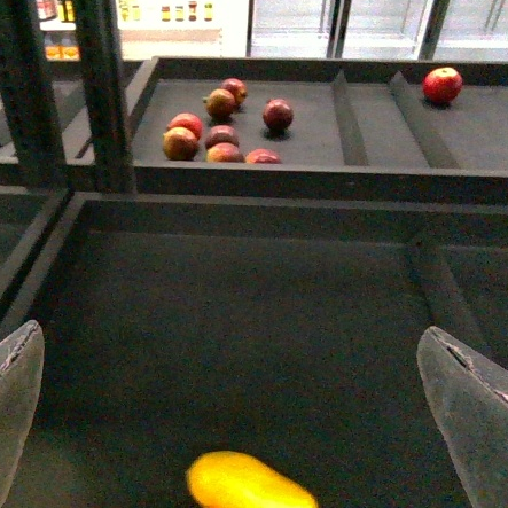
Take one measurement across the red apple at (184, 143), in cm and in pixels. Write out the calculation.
True size ≈ 7.0 cm
Edges: (163, 143), (197, 143)
Size in the image = 197 − 163 = 34 px
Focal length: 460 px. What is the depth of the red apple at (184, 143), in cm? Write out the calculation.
Distance from the camera = focal length × true size / size in the image = 460 × 7.0 / 34 = 94.7 cm
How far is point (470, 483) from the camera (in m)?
0.09
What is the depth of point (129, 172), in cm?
80.6
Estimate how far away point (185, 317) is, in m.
0.66
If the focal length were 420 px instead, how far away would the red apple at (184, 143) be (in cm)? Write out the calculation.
Distance from the camera = focal length × true size / size in the image = 420 × 7.0 / 34 = 86.5 cm
